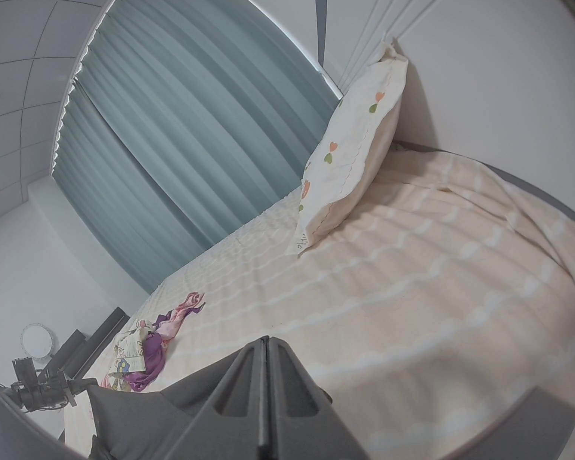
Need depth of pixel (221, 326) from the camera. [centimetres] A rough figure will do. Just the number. 37
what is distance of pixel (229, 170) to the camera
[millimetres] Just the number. 1414
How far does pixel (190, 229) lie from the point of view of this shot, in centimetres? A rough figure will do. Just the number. 170
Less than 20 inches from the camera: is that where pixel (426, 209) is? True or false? true
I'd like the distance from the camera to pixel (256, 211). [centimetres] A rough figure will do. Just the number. 155
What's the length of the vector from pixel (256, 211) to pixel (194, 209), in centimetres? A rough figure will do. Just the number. 58
